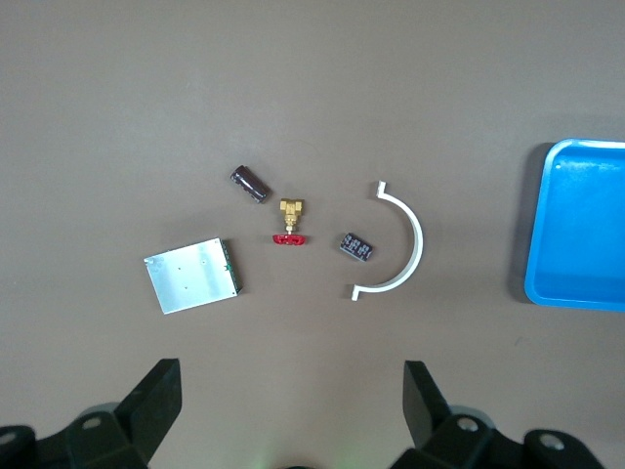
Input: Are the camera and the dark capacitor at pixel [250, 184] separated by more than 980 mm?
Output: No
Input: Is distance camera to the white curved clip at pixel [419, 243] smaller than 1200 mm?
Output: Yes
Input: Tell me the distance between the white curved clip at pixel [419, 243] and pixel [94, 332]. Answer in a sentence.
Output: distance from the white curved clip at pixel [419, 243] to pixel [94, 332] is roughly 588 mm
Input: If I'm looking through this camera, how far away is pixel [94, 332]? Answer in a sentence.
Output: Pixel [94, 332] lies at roughly 671 mm from the camera.
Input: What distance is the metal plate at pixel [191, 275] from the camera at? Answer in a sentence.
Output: From the lens, the metal plate at pixel [191, 275] is about 611 mm away.
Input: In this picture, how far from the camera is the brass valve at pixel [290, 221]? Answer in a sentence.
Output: Along the camera's viewing axis, the brass valve at pixel [290, 221] is 604 mm out.
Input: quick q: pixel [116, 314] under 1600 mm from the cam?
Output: Yes
